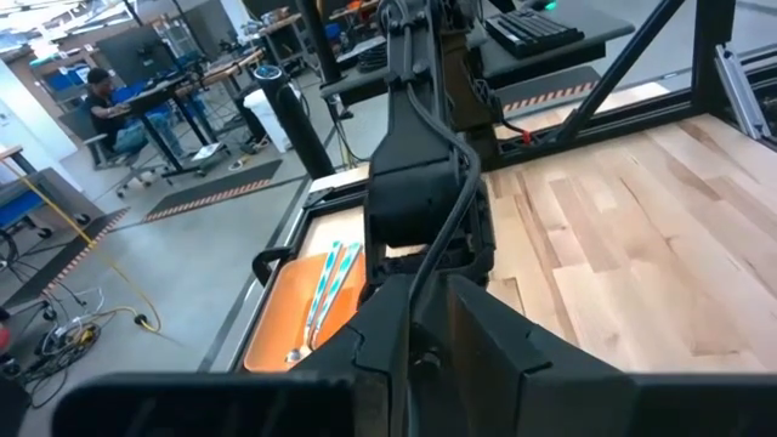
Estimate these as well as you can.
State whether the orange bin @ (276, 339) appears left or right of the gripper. left
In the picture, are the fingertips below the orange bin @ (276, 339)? no
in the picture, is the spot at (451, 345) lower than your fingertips yes
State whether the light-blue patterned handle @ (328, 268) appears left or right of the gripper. left
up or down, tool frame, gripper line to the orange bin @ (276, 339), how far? down: 0.255 m
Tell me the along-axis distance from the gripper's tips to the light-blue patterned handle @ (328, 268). 0.384 m
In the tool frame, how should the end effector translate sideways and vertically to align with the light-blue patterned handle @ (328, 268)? left: 0.098 m, down: 0.187 m
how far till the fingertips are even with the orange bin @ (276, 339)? 0.321 m
